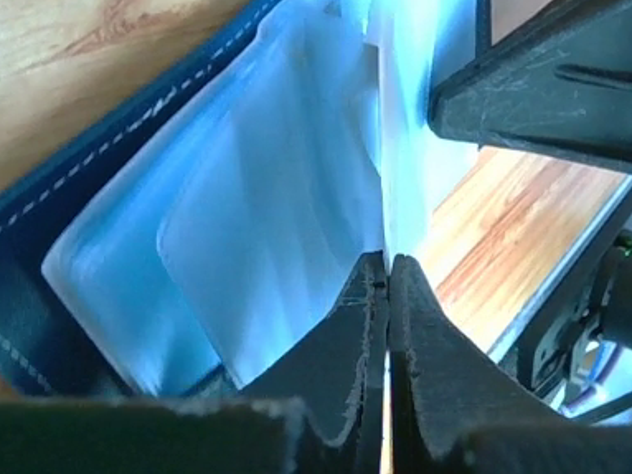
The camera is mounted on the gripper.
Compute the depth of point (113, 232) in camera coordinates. 12.6 centimeters
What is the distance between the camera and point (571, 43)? 18.0 centimeters
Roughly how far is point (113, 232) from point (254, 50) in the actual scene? 4.6 centimeters
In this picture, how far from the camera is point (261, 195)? 14.8 centimeters
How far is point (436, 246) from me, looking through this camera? 24.8 centimeters
